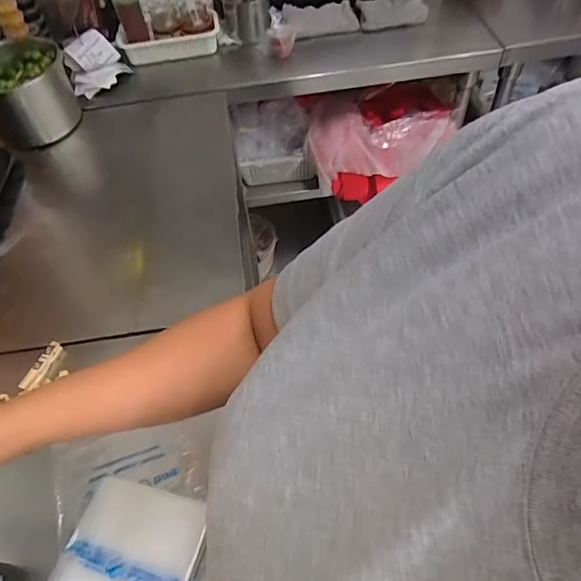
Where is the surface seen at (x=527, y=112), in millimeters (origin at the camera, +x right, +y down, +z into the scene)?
(106, -79, 216)

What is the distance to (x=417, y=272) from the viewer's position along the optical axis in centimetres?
22.9

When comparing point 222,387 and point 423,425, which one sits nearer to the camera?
point 423,425

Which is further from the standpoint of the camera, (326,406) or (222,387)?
(222,387)

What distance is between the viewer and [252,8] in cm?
108.8

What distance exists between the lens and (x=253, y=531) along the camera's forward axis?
221mm

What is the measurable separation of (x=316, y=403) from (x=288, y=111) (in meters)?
1.096

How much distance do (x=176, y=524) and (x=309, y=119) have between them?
103.5 centimetres

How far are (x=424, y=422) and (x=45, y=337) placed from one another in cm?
66.6

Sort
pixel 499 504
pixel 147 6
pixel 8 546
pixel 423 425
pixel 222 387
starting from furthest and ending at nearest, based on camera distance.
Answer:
pixel 147 6, pixel 8 546, pixel 222 387, pixel 423 425, pixel 499 504

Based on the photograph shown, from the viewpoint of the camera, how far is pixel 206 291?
2.307 ft

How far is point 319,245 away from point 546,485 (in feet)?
0.681

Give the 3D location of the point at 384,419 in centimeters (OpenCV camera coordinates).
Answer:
(4.2, 5.8, 20.2)

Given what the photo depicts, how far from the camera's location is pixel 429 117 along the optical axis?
1164 mm

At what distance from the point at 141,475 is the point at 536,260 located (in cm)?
47.5

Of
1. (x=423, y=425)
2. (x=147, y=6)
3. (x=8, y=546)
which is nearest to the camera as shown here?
(x=423, y=425)

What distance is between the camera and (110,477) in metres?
0.510

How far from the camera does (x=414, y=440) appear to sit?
18.9cm

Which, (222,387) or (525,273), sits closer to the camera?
(525,273)

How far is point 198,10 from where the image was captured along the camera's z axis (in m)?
1.097

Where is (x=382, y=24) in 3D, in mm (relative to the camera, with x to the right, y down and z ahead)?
(221, -630, 1168)

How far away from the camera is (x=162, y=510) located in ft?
1.539

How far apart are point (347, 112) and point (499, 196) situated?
1.077 meters
